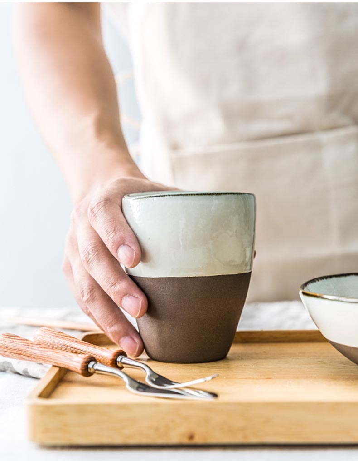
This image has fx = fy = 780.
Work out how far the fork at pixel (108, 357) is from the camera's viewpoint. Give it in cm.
46.7 centimeters
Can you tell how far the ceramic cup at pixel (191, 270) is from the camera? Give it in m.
0.475 meters
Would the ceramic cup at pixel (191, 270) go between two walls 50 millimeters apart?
no
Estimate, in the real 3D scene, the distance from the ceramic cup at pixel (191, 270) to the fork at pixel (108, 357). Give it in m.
0.072 meters
